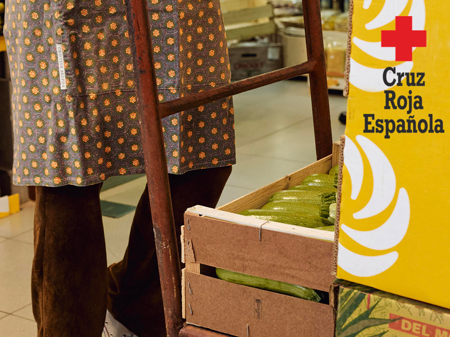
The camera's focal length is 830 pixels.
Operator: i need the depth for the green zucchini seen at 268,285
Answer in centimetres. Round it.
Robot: Estimated at 151 cm.
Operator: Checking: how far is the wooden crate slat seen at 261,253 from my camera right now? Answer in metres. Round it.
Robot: Somewhere near 1.45 m.
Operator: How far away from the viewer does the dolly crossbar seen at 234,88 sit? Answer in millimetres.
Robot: 1652 mm.
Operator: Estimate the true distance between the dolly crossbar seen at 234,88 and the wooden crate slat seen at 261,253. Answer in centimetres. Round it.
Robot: Straight line: 37 cm.
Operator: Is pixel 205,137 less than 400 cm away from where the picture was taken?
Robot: Yes.
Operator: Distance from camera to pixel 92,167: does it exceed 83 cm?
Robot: Yes.
